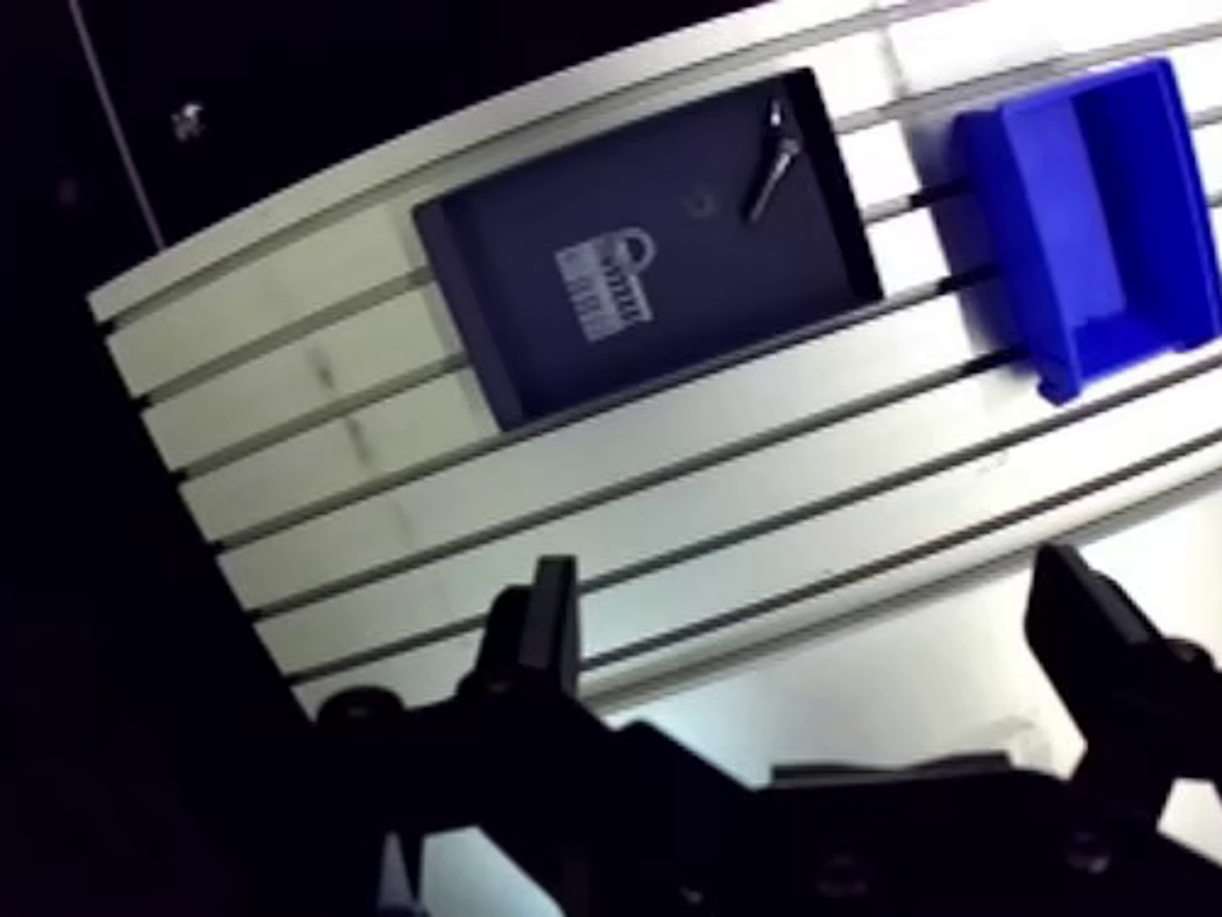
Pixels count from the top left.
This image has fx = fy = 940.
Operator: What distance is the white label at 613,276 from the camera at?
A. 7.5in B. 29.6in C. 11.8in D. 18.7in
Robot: D.
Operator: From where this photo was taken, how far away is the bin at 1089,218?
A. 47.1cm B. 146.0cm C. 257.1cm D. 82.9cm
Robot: A.
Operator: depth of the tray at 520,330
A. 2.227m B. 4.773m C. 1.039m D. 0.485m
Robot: D.
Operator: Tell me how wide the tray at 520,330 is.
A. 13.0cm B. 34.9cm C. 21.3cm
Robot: A.
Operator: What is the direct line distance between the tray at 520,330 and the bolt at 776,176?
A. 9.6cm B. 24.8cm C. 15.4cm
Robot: C.
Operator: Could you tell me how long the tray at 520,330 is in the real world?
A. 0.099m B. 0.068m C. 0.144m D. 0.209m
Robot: D.
